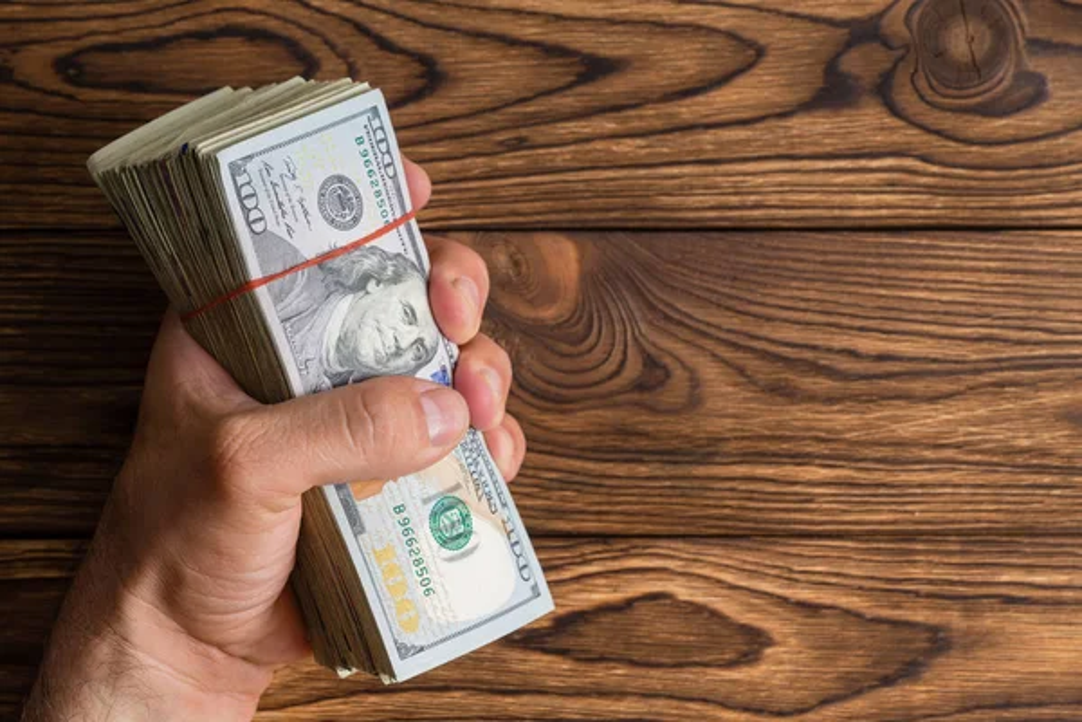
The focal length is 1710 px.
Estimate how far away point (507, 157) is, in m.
0.533
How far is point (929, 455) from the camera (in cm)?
53.9
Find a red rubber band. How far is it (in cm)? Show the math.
Location: (300, 266)
Endpoints: (181, 318), (415, 215)
Size in pixels = √((415 - 181)² + (318 - 215)²) = 256 px
Real size ≈ 6.9 cm
Depth = focal length × real size / size in pixels = 1710 × 6.9 / 256 = 46.1 cm
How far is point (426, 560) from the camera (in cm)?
48.2
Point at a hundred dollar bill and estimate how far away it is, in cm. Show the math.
Location: (357, 334)
Endpoints: (293, 123), (471, 648)
Size in pixels = √((471 - 293)² + (648 - 123)²) = 554 px
Real size ≈ 15.5 cm
Depth = focal length × real size / size in pixels = 1710 × 15.5 / 554 = 47.8 cm
